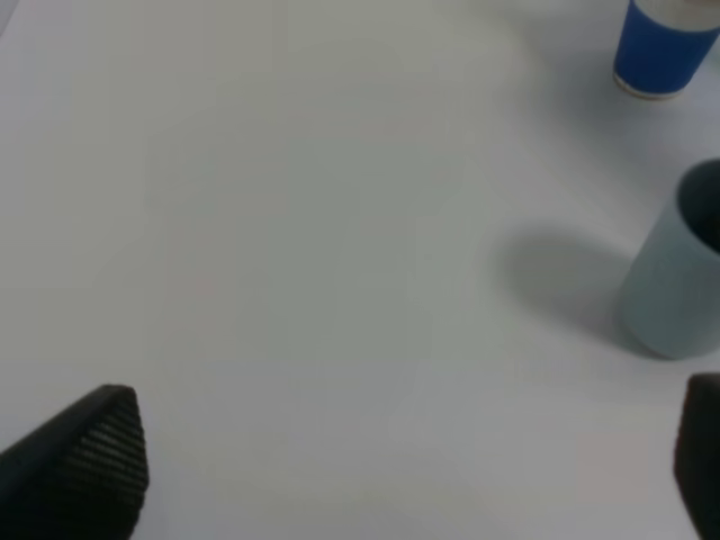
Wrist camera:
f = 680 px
Q: Where along the depth axis is the spot at x=604, y=164, counting from the camera?
A: About 18.7 inches from the camera.
Q: Where in the image can you see the teal tumbler?
A: x=675, y=281
Q: How far is the paper cup from me, looking through this camera?
A: It's roughly 18.3 inches from the lens.
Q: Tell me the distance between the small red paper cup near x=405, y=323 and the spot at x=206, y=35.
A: I can't tell, because I don't see any small red paper cup.
Q: The spot at x=405, y=201 is how far from the camera?
A: The spot at x=405, y=201 sits about 17.9 inches away.
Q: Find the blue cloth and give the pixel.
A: This image doesn't seem to have a blue cloth in it.
